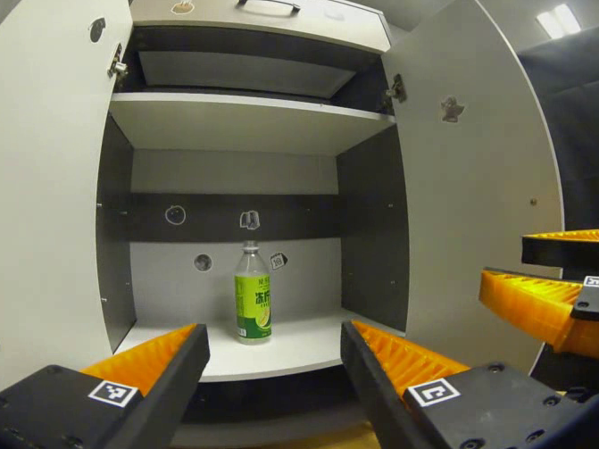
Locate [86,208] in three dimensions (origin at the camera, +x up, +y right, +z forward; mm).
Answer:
(13, -247, 265)

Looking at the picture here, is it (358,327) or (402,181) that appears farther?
(402,181)

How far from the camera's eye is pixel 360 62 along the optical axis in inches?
19.35

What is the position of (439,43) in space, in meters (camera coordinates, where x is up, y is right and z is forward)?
(0.304, 0.228, 0.316)

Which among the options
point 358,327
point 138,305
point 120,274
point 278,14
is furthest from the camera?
point 138,305

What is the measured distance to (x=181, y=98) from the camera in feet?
1.157

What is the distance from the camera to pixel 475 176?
320 millimetres

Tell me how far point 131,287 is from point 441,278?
0.586m

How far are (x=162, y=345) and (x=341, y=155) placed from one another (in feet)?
2.109

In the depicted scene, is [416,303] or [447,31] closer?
[447,31]

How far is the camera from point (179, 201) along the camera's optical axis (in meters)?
0.574

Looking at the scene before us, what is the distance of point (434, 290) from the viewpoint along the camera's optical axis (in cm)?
39.7

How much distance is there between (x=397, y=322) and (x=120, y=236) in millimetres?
547

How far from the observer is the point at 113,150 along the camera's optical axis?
38.7 centimetres

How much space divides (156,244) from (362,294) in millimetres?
465

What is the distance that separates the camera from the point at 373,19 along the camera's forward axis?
449 millimetres

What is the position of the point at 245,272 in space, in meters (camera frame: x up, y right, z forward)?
(-0.093, -0.088, 0.464)

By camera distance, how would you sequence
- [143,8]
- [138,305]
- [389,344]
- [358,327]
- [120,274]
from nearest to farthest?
1. [389,344]
2. [358,327]
3. [143,8]
4. [120,274]
5. [138,305]

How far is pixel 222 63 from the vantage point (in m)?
0.479

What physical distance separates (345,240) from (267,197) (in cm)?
22.1

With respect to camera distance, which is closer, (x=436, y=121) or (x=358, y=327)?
(x=358, y=327)

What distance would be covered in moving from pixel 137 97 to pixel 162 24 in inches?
6.52

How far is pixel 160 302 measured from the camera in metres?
0.555
